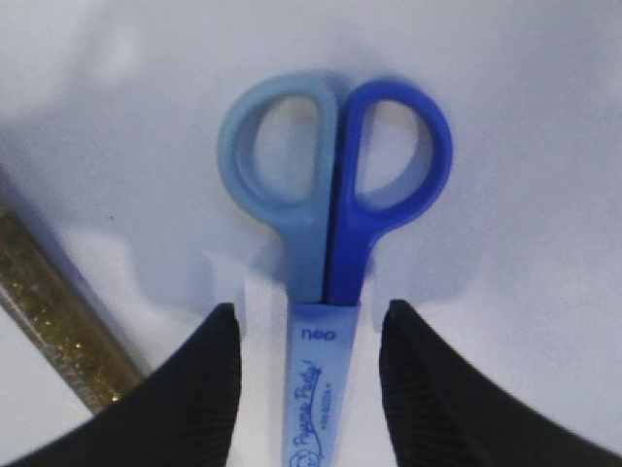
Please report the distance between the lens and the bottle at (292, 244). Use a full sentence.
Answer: I can't spot any bottle.
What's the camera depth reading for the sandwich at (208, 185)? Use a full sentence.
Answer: There isn't a sandwich in this view.
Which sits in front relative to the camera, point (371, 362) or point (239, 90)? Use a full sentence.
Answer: Of point (371, 362) and point (239, 90), the one in front from the camera's view is point (239, 90).
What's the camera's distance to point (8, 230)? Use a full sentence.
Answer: The scene depth at point (8, 230) is 10.9 cm.
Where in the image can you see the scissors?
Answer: (325, 281)
